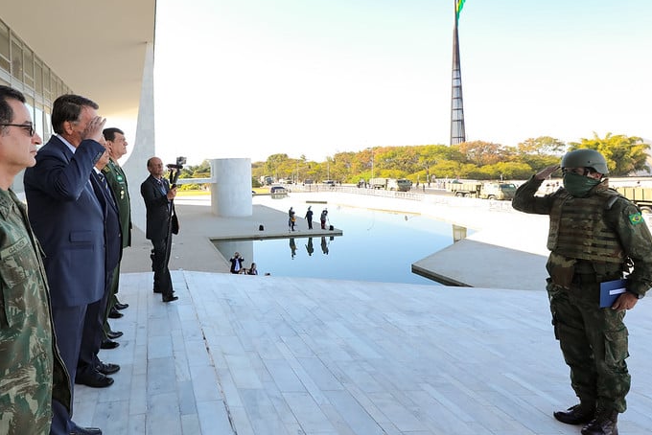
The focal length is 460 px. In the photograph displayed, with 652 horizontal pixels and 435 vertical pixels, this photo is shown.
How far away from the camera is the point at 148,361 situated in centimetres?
337

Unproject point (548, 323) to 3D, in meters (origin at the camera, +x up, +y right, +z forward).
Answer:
(-1.21, 2.54, 5.33)

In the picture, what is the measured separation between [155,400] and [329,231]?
21833mm

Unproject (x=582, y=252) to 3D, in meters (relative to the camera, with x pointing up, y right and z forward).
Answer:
(-0.21, 1.51, 2.75)

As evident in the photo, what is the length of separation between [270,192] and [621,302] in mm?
55336

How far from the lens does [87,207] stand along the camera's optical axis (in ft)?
7.31

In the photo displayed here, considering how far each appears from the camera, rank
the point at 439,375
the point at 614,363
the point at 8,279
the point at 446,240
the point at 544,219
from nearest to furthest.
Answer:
the point at 8,279 < the point at 614,363 < the point at 439,375 < the point at 544,219 < the point at 446,240

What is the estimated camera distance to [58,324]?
6.83ft

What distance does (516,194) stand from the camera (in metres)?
3.29

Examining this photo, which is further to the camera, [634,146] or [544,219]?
[634,146]

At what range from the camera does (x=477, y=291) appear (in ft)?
22.5

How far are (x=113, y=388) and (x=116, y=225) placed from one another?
1.07 metres

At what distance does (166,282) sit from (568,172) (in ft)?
13.4

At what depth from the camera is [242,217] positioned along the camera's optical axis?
2750 cm

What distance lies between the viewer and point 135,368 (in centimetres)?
325

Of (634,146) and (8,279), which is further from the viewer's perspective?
(634,146)

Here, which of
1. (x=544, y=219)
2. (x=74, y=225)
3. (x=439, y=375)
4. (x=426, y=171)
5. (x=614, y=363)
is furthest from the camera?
(x=426, y=171)

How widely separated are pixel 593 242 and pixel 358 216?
33297mm

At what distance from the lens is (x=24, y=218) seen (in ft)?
4.78

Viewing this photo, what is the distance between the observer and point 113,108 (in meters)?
22.4

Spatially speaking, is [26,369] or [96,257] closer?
[26,369]

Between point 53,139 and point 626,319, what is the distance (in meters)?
6.50

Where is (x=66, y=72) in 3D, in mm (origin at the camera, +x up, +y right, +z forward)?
(4272, -7632, 13040)
